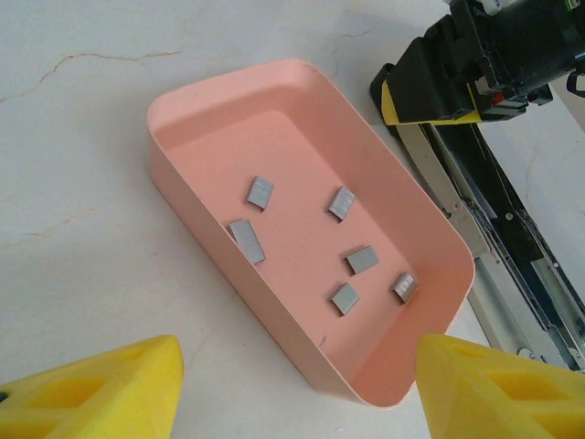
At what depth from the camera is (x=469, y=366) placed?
0.234 ft

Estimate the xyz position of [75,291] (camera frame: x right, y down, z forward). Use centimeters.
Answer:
(-9.6, 3.2, 15.7)

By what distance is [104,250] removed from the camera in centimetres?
17.0

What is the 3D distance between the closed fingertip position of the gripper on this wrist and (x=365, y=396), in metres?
0.098

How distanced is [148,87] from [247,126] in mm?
65

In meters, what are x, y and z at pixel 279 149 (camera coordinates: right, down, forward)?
(-0.009, -0.047, 0.246)

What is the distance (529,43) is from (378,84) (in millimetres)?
116

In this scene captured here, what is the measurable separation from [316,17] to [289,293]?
0.279 m

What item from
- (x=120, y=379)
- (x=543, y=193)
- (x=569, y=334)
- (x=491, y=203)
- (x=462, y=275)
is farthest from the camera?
(x=543, y=193)

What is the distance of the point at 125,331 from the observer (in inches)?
6.26

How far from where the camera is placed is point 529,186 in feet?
1.317

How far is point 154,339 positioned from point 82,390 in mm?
18

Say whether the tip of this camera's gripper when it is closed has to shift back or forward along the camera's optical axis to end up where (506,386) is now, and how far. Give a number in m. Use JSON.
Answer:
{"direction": "back", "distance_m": 0.023}

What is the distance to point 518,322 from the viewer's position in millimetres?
254

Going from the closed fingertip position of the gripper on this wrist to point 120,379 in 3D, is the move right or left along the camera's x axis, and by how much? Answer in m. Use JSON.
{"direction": "left", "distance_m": 0.035}

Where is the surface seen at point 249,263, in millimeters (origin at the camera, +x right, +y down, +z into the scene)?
(-18, 19, 152)

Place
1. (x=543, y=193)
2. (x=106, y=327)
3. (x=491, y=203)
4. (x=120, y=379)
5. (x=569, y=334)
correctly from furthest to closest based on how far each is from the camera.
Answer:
(x=543, y=193), (x=491, y=203), (x=569, y=334), (x=106, y=327), (x=120, y=379)

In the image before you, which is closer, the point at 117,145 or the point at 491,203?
the point at 117,145

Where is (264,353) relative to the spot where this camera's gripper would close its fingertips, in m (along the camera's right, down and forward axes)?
(-0.016, 0.034, 0.089)

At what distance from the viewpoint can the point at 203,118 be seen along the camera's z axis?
0.205 meters

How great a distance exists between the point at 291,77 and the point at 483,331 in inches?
8.97

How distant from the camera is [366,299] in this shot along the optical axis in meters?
0.224

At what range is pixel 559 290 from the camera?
28.0 centimetres

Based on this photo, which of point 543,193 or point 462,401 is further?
point 543,193

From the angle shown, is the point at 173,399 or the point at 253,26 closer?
the point at 173,399

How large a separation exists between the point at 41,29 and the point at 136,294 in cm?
16.5

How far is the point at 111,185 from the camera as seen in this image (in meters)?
0.185
